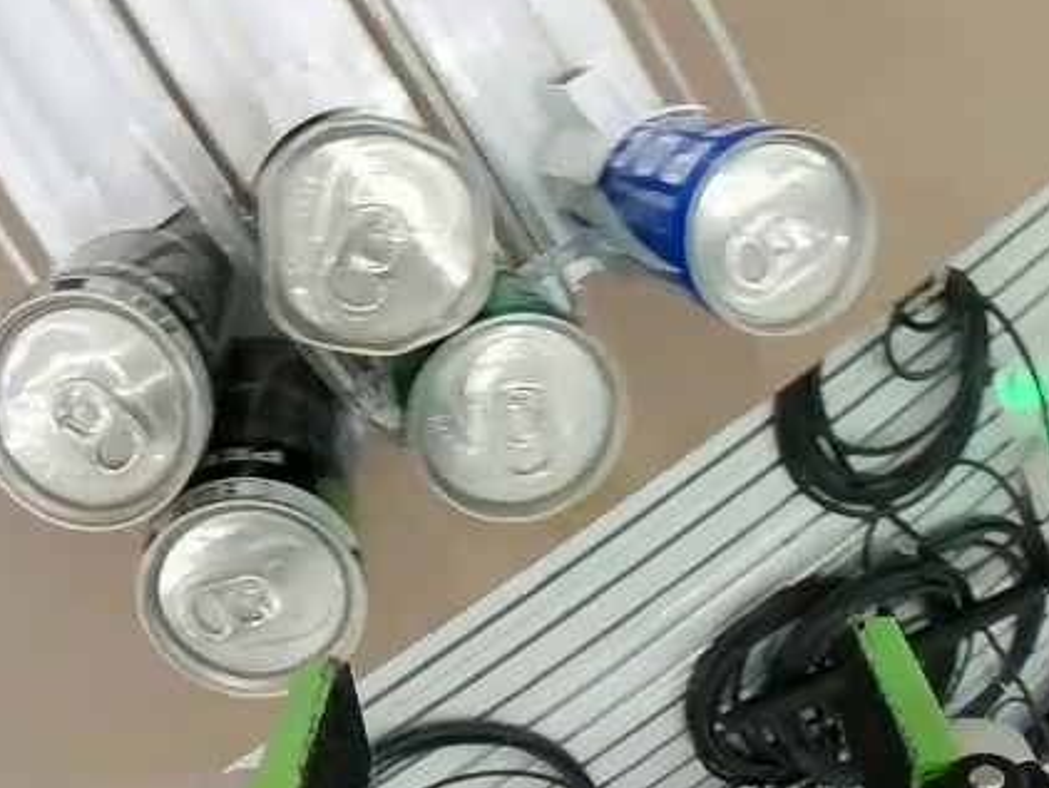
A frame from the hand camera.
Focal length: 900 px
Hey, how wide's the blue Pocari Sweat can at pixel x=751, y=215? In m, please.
About 0.047 m.

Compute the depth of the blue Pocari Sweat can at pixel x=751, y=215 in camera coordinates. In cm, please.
Around 21.1 cm.

